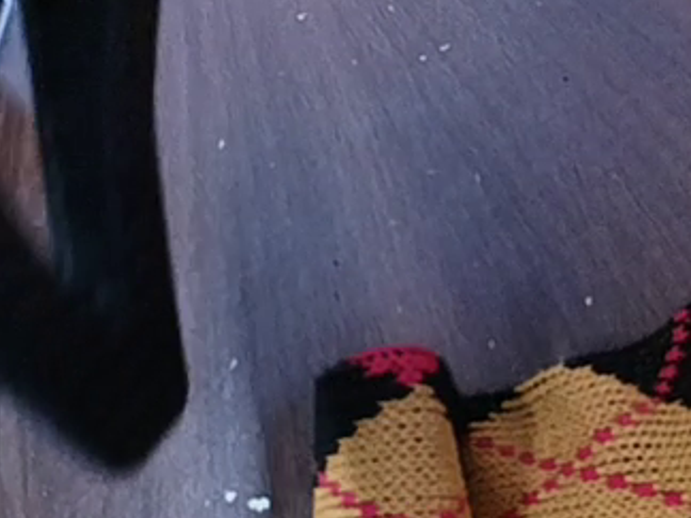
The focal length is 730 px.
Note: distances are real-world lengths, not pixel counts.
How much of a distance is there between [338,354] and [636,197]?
6.1 centimetres

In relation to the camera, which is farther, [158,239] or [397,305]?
[397,305]

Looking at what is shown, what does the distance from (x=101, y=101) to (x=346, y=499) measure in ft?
0.173

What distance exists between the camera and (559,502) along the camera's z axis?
0.289 ft

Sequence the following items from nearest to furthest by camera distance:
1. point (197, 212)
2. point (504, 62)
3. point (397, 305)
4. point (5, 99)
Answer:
point (397, 305)
point (504, 62)
point (197, 212)
point (5, 99)

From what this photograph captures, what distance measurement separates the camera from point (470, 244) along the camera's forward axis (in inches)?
5.20

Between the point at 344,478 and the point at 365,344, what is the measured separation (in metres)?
0.049

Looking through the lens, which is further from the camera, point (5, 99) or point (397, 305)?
point (5, 99)

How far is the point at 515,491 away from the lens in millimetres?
92

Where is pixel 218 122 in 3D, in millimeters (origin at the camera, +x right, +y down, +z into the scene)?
(-35, -38, 198)

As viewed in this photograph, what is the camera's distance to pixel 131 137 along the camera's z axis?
72 mm

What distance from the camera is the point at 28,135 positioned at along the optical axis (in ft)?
0.890

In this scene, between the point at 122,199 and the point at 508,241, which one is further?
the point at 508,241

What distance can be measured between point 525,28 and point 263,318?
87mm

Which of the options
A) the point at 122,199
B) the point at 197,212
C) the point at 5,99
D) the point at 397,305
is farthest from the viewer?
the point at 5,99

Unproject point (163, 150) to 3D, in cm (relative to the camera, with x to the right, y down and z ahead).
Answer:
(-5.3, -3.2, 20.5)

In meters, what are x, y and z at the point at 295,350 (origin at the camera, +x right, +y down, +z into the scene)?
(-0.010, 0.018, 0.140)

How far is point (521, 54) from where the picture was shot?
152 millimetres

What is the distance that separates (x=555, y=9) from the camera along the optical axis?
0.510 feet

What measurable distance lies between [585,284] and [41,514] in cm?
13.1

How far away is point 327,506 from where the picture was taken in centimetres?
8.4

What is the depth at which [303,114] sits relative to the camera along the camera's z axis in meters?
0.179

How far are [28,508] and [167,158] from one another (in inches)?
4.00
